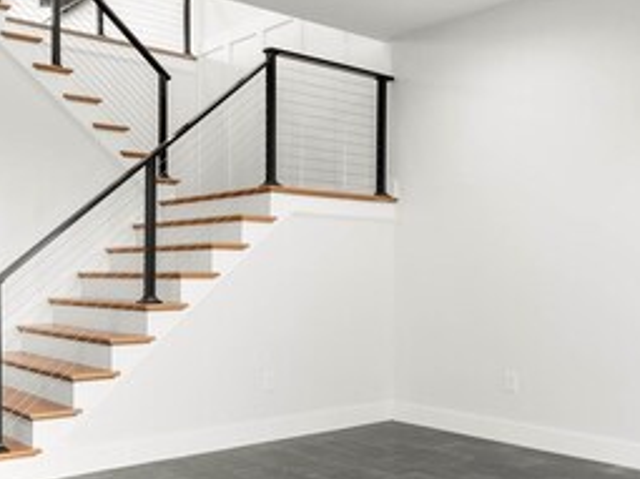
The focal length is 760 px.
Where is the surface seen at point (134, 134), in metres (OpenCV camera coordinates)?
(-1.43, -0.81, 5.70)

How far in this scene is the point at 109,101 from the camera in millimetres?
5605

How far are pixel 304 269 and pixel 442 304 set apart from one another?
1046mm

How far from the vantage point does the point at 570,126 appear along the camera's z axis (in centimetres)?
496

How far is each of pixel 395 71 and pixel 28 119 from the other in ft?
8.82

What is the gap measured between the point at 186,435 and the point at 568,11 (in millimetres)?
3350

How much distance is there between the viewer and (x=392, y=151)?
589 cm

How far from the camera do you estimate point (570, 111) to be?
496 cm

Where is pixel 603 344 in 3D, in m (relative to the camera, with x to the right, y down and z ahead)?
(1.55, 0.62, 4.77)

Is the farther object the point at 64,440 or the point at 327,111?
the point at 327,111

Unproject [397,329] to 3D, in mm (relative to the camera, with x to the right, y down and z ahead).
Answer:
(514, 664, 5736)

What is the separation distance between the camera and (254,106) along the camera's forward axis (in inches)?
256

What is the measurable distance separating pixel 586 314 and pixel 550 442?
2.61 ft

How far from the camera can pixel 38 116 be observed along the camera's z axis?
4.90m

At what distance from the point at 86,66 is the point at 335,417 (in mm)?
3087

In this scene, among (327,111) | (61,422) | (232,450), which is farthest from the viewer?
(327,111)

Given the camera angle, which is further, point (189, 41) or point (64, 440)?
point (189, 41)

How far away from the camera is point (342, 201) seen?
17.6ft

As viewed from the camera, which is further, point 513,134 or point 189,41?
point 189,41

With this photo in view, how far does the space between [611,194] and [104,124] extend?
10.6 feet

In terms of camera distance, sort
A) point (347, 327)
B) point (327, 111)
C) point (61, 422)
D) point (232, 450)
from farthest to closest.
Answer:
point (327, 111)
point (347, 327)
point (232, 450)
point (61, 422)

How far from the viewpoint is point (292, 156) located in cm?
640

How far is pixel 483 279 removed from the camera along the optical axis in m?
5.32
